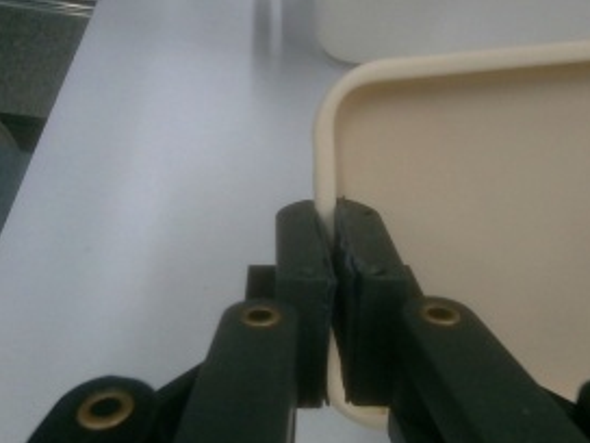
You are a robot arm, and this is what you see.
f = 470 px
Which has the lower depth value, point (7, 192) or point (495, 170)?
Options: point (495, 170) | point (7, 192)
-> point (495, 170)
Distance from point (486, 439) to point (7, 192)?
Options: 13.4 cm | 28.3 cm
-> 28.3 cm
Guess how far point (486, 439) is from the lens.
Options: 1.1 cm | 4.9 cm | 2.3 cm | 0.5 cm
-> 4.9 cm
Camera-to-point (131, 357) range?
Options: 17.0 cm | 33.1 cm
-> 17.0 cm
